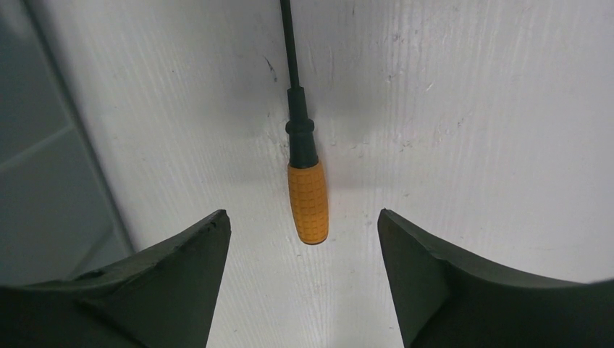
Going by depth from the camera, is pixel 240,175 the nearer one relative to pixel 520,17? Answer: No
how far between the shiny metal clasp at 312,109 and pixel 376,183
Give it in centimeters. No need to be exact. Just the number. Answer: Not in the image
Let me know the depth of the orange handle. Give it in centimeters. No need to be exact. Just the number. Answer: 18
